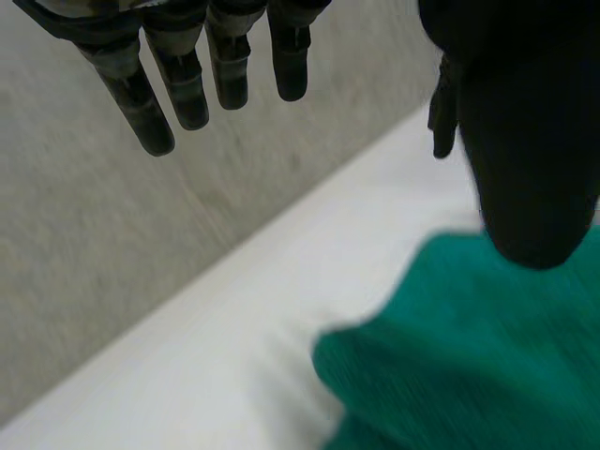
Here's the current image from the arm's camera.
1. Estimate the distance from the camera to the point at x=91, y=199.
~23.8 inches
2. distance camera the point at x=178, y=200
~26.1 inches
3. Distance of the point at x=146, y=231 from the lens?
~25.4 inches
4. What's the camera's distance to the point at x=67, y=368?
~24.0 inches
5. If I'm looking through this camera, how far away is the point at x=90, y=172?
~23.6 inches
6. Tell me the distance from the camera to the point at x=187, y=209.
~26.5 inches
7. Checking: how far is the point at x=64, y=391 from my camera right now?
~22.1 inches
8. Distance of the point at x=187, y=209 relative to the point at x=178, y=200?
~0.9 inches
